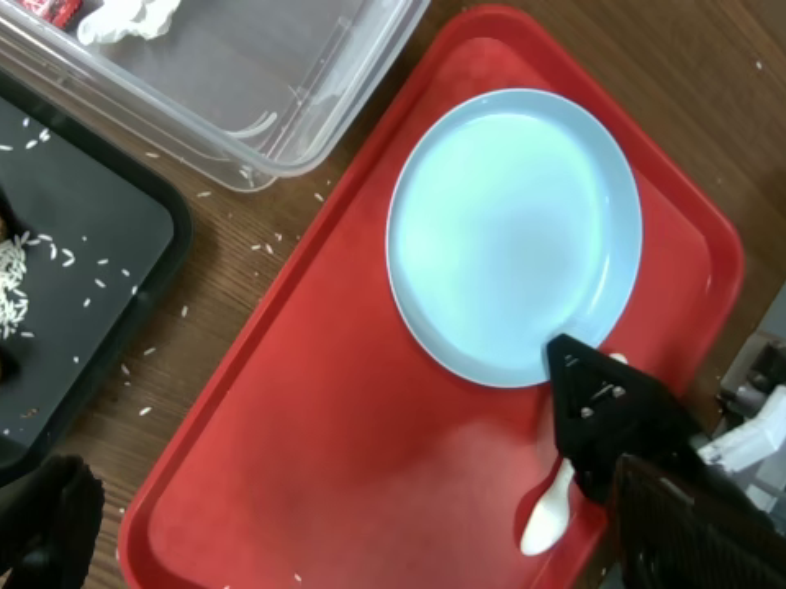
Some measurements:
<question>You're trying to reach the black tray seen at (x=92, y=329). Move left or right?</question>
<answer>left</answer>
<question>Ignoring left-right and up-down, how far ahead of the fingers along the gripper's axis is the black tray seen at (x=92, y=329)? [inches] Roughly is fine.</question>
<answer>around 7 in</answer>
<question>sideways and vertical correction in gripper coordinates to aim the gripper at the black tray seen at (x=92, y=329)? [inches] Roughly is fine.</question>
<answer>left 5 in; down 3 in</answer>
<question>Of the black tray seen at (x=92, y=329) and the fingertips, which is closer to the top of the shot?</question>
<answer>the black tray seen at (x=92, y=329)</answer>
